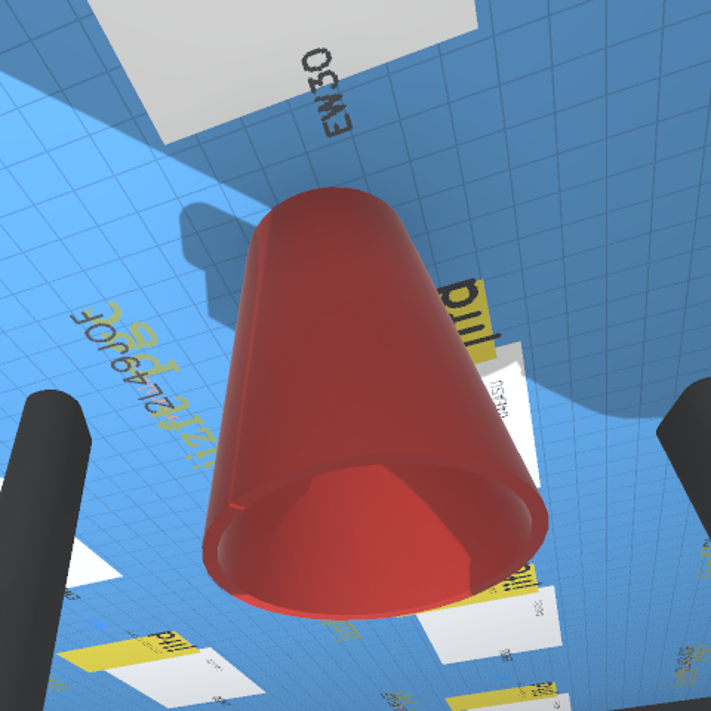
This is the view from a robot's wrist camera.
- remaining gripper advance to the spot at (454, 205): 2.9 in
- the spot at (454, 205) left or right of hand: right
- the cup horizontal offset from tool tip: 0.3 in to the left
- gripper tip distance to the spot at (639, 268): 4.8 in
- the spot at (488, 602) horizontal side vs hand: right
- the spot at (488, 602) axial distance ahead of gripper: 2.7 in
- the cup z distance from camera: 4.5 in
